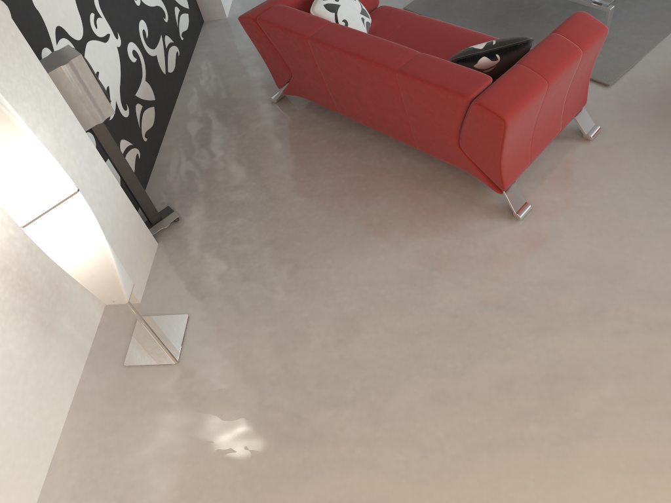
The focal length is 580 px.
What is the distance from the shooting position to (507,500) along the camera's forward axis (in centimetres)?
217

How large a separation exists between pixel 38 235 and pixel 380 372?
1482 millimetres

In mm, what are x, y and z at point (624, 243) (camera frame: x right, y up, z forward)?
(1385, 39, 2783)

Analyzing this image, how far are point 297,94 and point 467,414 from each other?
2.24 m

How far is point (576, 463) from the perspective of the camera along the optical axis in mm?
2210

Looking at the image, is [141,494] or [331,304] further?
[331,304]

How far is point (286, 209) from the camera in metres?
3.31

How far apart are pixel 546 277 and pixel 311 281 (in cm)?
114

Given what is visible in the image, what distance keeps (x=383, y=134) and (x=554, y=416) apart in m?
1.94

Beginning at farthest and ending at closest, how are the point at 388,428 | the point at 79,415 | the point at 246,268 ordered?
the point at 246,268 > the point at 79,415 > the point at 388,428

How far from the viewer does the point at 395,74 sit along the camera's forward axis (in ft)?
8.99

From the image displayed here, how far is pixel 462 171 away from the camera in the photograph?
326 centimetres

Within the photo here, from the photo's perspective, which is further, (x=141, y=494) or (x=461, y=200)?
(x=461, y=200)

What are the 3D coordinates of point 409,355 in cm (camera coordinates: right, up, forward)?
(33, -47, 261)

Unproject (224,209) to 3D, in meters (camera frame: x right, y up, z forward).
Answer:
(-0.65, 0.24, 3.40)

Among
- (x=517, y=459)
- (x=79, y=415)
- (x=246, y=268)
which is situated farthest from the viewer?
(x=246, y=268)

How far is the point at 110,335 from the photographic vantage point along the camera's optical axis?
297 cm

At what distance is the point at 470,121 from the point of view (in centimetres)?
263

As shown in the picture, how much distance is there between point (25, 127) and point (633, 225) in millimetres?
2647

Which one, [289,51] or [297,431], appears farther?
[289,51]

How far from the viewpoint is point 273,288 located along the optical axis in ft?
9.77

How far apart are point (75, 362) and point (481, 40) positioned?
9.08ft

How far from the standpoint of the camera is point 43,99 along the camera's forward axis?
2.40m
